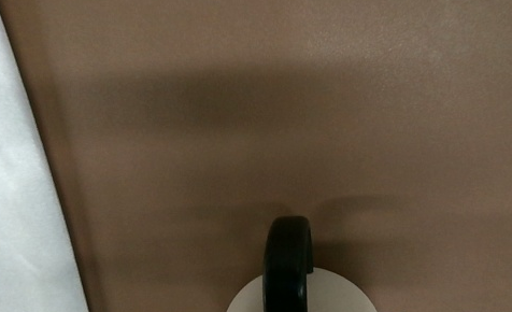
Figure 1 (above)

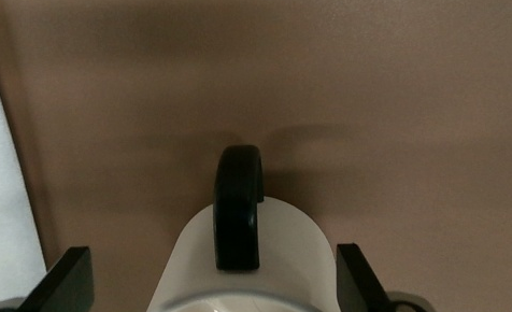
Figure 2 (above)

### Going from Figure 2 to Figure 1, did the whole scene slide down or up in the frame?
down

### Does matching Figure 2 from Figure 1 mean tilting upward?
no

